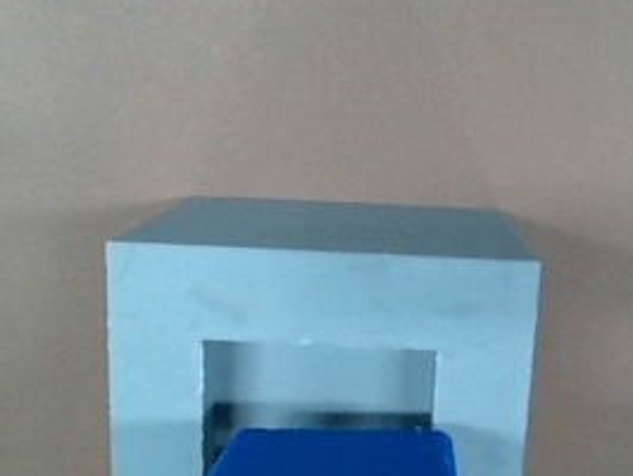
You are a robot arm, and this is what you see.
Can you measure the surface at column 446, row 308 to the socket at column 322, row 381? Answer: approx. 3.6 centimetres
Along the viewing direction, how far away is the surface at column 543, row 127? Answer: approx. 25.9 centimetres
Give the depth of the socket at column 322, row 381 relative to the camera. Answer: approx. 20.6 centimetres
